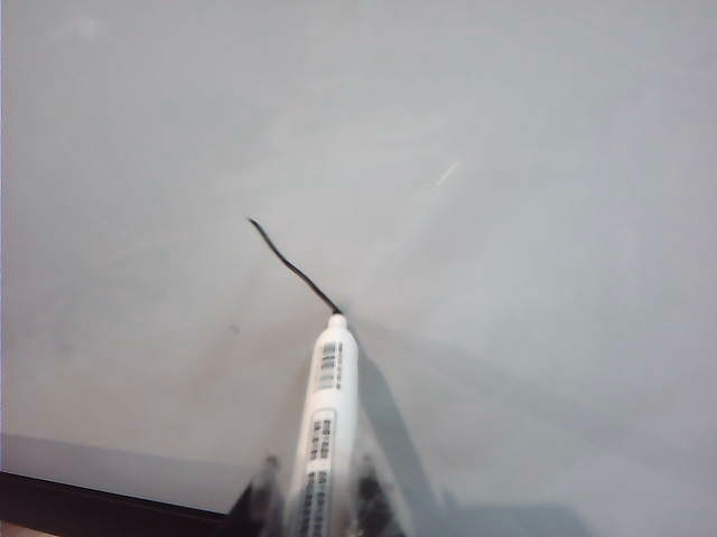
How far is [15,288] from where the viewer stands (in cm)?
21.9

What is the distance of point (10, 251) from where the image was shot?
0.217 m

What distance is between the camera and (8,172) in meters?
0.211

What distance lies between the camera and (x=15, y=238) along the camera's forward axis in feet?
0.705

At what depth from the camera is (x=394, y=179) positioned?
0.163m
